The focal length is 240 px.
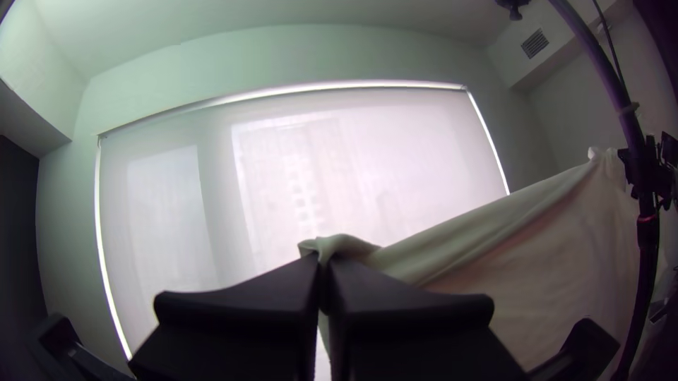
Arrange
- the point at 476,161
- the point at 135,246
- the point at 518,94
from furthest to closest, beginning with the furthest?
1. the point at 518,94
2. the point at 476,161
3. the point at 135,246

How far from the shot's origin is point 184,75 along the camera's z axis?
94.3cm

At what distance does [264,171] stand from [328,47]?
773 millimetres

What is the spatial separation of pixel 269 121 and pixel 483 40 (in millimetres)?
1868

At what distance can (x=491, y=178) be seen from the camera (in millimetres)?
1003

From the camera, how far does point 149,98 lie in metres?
0.884

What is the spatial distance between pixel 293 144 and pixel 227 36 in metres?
0.804

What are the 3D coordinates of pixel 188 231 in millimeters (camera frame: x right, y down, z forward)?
(-464, 126, 756)

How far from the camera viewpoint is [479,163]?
1.010 meters

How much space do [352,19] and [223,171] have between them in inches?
45.37

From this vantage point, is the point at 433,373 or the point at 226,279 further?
the point at 226,279

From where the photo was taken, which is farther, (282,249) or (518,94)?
(518,94)

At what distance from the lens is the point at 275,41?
1066 mm

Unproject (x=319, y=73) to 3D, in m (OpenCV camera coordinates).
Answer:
(-0.011, -0.571, 1.045)

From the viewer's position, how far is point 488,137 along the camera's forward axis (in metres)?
1.074

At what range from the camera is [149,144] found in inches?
31.74

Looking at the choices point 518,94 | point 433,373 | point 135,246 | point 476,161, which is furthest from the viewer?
point 518,94

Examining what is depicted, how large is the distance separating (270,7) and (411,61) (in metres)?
0.843

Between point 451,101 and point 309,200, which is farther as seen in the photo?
point 451,101

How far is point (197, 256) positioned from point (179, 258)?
0.234 ft

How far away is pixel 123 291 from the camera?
647 millimetres

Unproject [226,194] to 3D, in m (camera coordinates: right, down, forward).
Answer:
(-0.333, -0.003, 0.806)

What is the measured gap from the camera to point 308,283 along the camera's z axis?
0.207 ft
